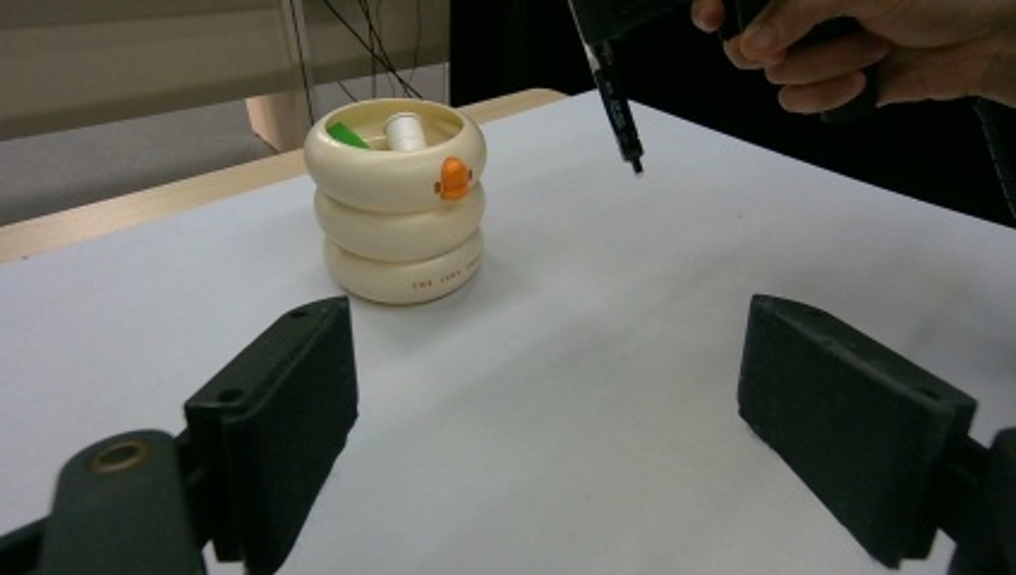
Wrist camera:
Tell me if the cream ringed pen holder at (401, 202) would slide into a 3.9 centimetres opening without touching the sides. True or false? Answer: false
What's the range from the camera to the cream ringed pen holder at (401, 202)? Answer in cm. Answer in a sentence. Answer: The range from the camera to the cream ringed pen holder at (401, 202) is 27.1 centimetres.
